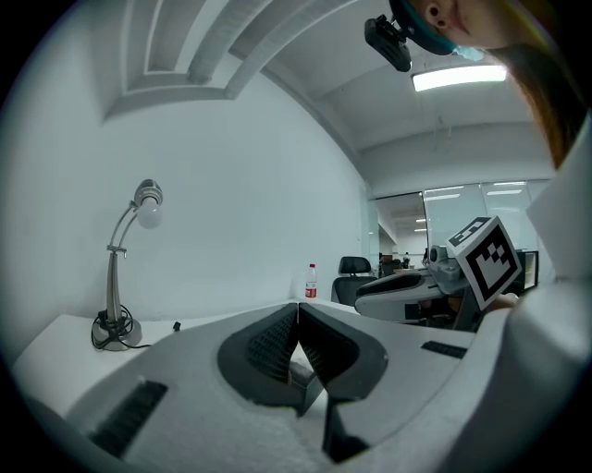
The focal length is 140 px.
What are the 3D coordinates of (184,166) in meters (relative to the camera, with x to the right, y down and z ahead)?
(-0.451, -0.278, 0.436)

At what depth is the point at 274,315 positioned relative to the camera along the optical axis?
3.36 inches

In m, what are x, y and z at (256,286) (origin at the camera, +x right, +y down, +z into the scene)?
(-0.202, 0.254, 0.657)

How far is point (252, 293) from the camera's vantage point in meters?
0.641

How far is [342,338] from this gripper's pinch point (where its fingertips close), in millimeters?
54

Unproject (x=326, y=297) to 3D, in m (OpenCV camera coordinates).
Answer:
(0.255, 0.526, 1.127)

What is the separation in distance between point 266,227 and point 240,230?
152 millimetres

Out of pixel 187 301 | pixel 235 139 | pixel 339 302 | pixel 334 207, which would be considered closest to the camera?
pixel 187 301

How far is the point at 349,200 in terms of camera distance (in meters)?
1.568

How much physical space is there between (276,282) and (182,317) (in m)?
0.477

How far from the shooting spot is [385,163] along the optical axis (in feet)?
7.734

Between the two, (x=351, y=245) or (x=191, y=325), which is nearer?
(x=191, y=325)

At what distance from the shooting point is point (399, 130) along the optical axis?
1.959 m

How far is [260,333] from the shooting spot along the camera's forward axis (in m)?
0.064

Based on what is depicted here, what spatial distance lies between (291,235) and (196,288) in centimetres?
57.5

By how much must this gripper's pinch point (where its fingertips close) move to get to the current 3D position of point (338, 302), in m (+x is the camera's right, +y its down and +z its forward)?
(0.352, 0.536, 1.026)

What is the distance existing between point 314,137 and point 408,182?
83.82 inches

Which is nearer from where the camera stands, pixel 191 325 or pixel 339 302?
pixel 191 325

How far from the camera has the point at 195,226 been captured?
476 millimetres

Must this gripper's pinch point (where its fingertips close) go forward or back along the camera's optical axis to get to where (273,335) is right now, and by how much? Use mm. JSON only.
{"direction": "back", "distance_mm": 37}

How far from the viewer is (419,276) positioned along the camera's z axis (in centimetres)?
15.2

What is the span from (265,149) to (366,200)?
194.2 cm

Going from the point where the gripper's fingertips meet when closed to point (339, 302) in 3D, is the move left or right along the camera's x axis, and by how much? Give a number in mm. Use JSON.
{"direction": "right", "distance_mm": 359}

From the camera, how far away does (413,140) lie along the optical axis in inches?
78.76

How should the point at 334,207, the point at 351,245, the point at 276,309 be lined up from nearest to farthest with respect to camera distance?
1. the point at 276,309
2. the point at 334,207
3. the point at 351,245

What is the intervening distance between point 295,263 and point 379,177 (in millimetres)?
2617

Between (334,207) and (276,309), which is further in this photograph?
(334,207)
